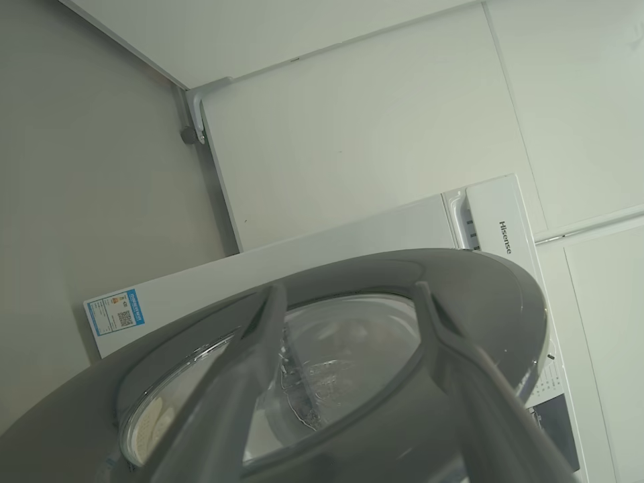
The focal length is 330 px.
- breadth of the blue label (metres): 0.058
